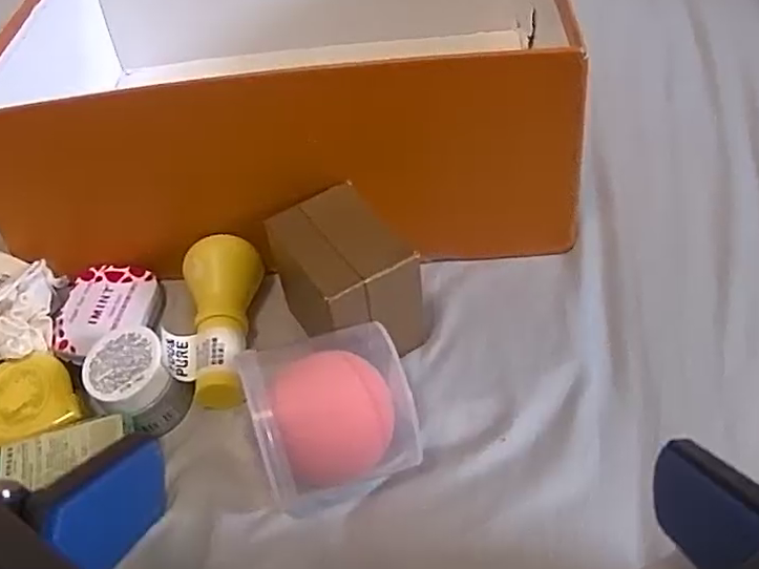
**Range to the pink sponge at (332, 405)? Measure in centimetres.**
27.0 centimetres

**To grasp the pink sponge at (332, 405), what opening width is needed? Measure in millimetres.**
43 millimetres

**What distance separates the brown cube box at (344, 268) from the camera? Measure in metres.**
0.308 metres

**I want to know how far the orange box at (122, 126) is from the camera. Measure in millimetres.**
316 millimetres

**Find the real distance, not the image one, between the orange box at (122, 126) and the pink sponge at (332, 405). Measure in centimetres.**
15.1 centimetres

